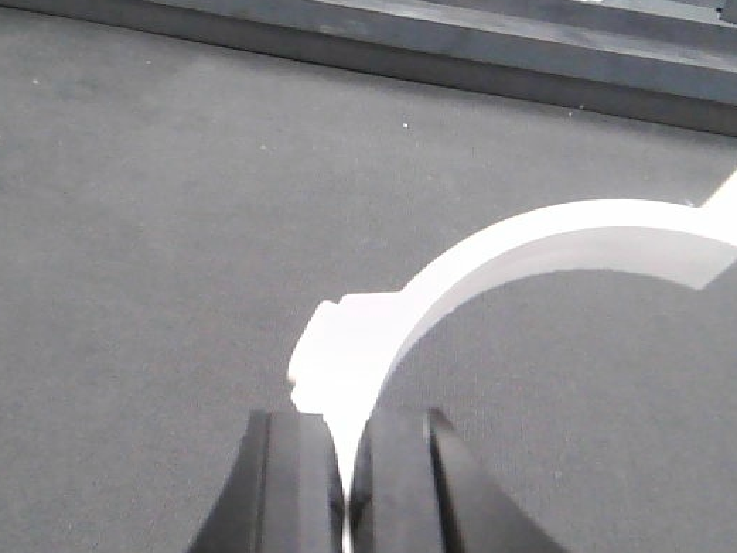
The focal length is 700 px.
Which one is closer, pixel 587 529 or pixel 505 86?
pixel 587 529

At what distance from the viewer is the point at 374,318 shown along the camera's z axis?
0.156 metres

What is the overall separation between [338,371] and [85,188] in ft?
1.768

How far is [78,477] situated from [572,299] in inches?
15.30

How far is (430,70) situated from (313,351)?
752 millimetres

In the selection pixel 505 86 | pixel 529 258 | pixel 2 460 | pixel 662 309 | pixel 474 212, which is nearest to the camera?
pixel 529 258

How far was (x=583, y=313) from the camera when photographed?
0.567 meters

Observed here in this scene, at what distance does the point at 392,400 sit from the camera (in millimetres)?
474

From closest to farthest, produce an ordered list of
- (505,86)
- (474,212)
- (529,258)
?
1. (529,258)
2. (474,212)
3. (505,86)

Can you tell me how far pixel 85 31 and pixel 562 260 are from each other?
0.843 meters

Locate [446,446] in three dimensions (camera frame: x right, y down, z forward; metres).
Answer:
(0.011, 0.025, 0.105)

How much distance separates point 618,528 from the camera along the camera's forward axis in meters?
0.422

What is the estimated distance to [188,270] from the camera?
1.802ft

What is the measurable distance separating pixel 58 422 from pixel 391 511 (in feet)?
1.305

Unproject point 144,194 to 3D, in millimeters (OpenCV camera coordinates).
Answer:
(-199, -73, 617)

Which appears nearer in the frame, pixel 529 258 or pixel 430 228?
pixel 529 258

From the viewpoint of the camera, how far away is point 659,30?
3.310 feet

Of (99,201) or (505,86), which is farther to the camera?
(505,86)

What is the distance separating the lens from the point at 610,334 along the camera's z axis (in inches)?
21.73

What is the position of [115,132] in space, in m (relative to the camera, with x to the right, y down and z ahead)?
(-0.251, -0.143, 0.690)

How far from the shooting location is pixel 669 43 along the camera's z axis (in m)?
1.013

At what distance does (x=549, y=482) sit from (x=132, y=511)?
0.814ft

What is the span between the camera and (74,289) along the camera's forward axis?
517mm
